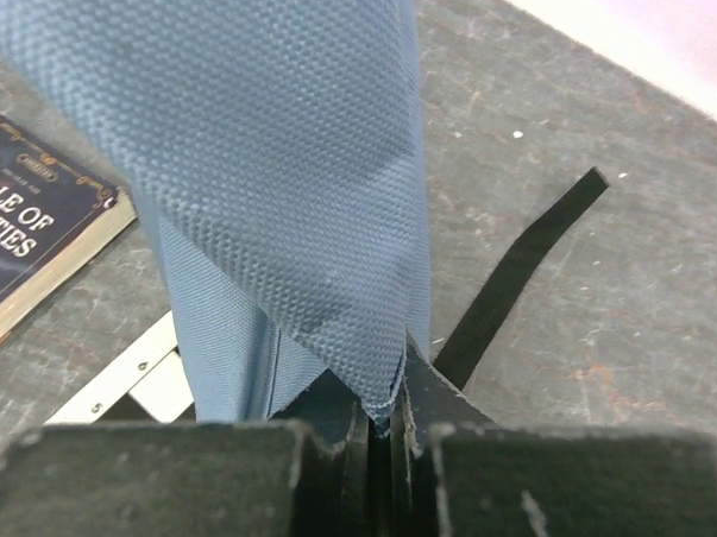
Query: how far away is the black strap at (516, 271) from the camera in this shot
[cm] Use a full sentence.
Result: The camera sees the black strap at (516, 271) at a depth of 39.2 cm.
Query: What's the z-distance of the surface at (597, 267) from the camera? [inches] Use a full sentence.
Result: The camera is separated from the surface at (597, 267) by 15.6 in.
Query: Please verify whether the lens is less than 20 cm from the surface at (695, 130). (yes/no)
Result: no
